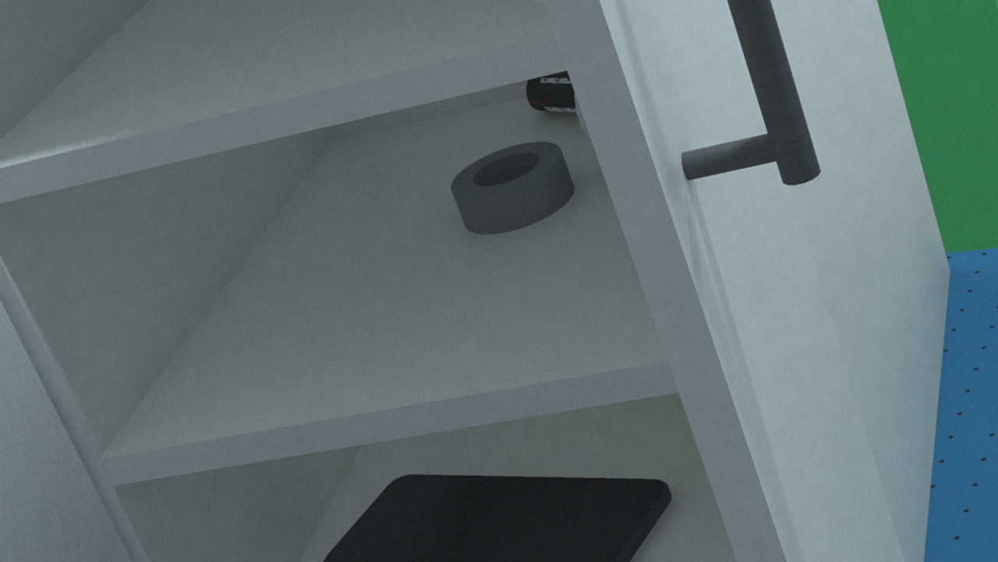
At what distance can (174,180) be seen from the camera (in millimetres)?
899

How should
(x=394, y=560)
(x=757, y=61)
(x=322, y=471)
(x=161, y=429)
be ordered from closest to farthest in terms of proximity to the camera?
(x=757, y=61)
(x=161, y=429)
(x=394, y=560)
(x=322, y=471)

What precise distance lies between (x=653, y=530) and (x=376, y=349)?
0.16m

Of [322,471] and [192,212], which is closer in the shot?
[192,212]

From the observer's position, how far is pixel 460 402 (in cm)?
74.5

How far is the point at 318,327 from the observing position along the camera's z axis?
2.778 ft

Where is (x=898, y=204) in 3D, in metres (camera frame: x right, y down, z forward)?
(0.186, -0.035, 0.900)

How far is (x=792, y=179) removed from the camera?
1.714ft

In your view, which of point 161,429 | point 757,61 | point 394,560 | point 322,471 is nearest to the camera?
point 757,61

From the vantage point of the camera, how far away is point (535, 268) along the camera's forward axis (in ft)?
2.71

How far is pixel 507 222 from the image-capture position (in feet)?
2.84

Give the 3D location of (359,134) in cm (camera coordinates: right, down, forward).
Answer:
(-7.6, -8.0, 105.6)

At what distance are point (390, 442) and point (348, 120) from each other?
0.36m

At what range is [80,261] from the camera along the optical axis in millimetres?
816

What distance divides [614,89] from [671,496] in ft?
1.36

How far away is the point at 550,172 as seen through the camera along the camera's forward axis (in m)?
0.87

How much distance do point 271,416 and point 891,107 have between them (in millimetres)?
347

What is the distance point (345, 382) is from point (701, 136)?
0.27 metres

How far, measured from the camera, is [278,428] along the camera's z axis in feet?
2.53

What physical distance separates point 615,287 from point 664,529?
13.6 centimetres

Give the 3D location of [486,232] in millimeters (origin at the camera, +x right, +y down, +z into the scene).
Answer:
(-5, -22, 874)

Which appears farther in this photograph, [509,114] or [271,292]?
[509,114]

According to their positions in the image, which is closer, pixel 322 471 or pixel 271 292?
pixel 271 292
